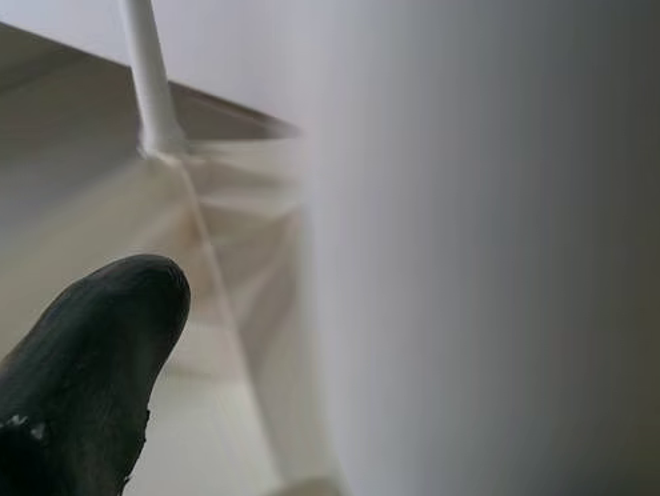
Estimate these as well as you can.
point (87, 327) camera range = 0.065 meters
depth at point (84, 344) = 0.065 meters
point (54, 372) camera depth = 0.067 meters
